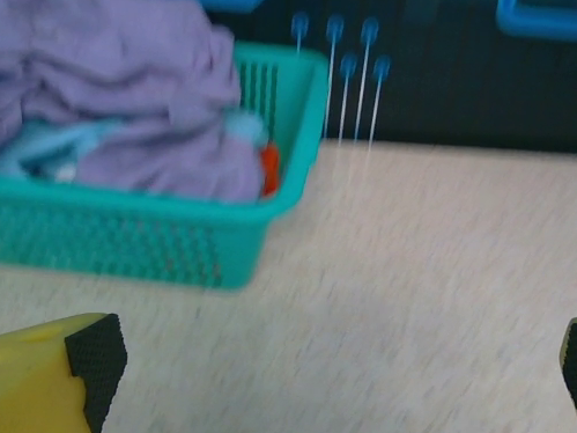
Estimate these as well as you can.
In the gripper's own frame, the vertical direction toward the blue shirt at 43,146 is down.
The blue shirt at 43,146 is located 316 mm from the end effector's fingertips.
